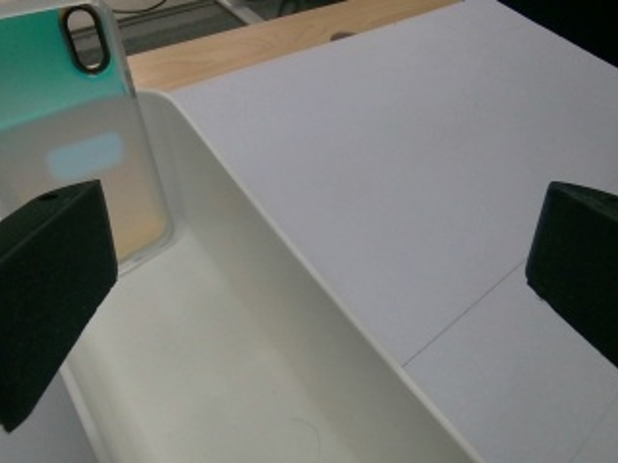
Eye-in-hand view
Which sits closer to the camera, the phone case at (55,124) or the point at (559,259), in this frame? The point at (559,259).
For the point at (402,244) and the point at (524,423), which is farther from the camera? The point at (402,244).
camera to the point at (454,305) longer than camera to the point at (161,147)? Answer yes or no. Yes.
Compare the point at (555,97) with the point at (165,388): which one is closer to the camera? The point at (165,388).
